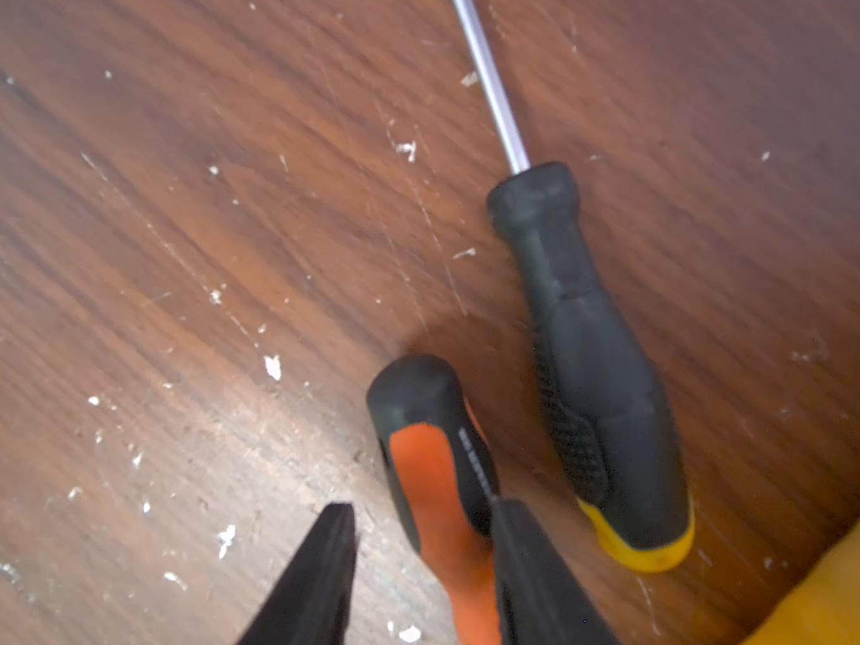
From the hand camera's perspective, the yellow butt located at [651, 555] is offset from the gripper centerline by 0.1 inches down.
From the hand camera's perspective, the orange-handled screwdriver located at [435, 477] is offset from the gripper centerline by 0.4 inches up.
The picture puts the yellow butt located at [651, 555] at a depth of 3.7 inches.
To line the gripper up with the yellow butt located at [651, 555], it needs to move 2.1 inches right.
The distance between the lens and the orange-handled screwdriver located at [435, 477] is 3.7 inches.
